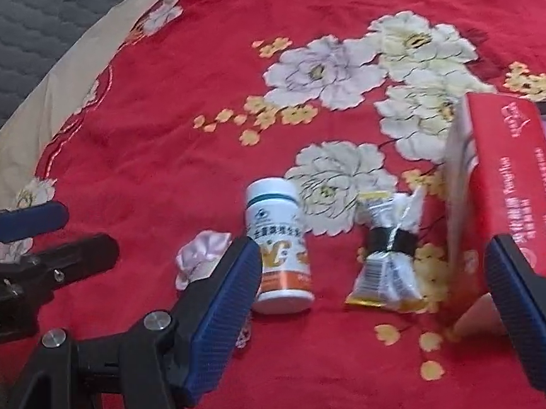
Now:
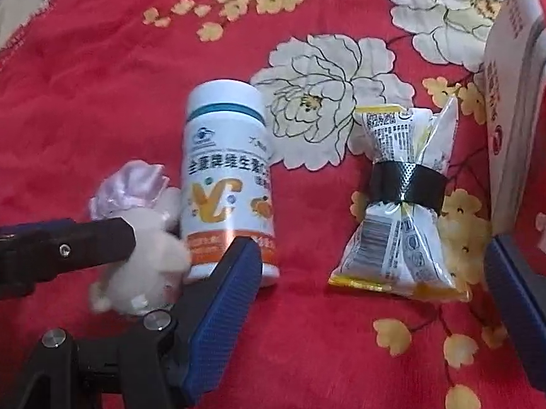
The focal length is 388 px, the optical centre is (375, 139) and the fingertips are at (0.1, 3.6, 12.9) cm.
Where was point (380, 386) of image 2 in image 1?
[379, 365]
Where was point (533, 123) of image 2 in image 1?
[464, 200]
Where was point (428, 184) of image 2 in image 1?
[405, 240]
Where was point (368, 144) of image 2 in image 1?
[367, 217]
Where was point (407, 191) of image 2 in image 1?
[392, 244]
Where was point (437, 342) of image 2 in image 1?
[415, 337]
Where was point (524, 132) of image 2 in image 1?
[461, 205]
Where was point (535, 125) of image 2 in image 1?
[465, 201]
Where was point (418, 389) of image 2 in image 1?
[403, 364]
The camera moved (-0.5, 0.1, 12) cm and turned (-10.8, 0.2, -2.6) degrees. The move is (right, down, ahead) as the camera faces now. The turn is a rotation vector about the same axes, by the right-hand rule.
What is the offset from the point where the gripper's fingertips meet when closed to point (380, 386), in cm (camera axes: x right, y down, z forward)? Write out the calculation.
In image 1: (379, 365)
Lens distortion: large, but it mostly cancels out here
With the camera's turn undone = (379, 365) rotated by (10.8, -0.2, 2.6) degrees = (370, 276)
Parallax in y = 276 - 386 = -110 px
Pixels from centre = 276 - 139 = 137 px
Depth = (focal length * move down - pixels from centre * move ahead) / parallax = (388 * 0.1 - 137 * 12) / (-110) = (38.8 - 1644) / (-110) = -1605.2 / (-110) = 14.6 cm
Right of the camera ≈ 0.2 cm
Down from the camera ≈ 10.9 cm
From the fingertips = (right, down, depth) - fingertips = (0.2, 10.9, 14.6) - (0.1, 3.6, 12.9) = (0.1, 7.3, 1.7) cm
Between the fingers? no
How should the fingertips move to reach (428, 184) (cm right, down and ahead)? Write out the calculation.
In image 1: (405, 240)
Lens distortion: too large to triangulate
Depth ≈ 18.1 cm
Right of the camera = (x - centre x) * depth / focal length = (428 - 375) * 18.1 / 388 = 2.5 cm
Down from the camera = (y - centre y) * depth / focal length = (184 - 139) * 18.1 / 388 = 2.1 cm
From the fingertips = (right, down, depth) - fingertips = (2.5, 2.1, 18.1) - (0.1, 3.6, 12.9) = (2.4, -1.5, 5.2) cm
Between the fingers? no
